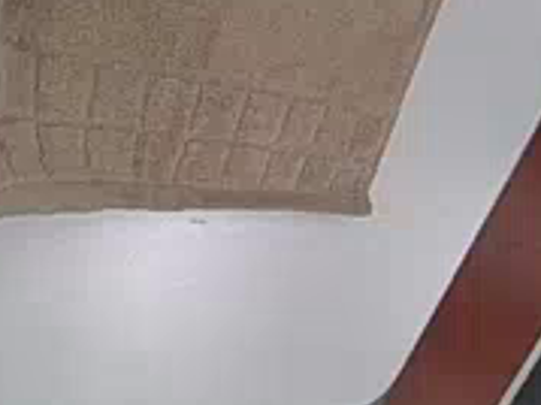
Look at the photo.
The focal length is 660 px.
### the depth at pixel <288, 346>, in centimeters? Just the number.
46.9

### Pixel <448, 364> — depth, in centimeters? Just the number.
252.2

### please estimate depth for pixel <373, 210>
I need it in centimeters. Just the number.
45.8

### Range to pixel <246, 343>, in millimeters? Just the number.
440

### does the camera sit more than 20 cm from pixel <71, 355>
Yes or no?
yes

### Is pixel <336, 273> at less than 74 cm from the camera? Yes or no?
yes

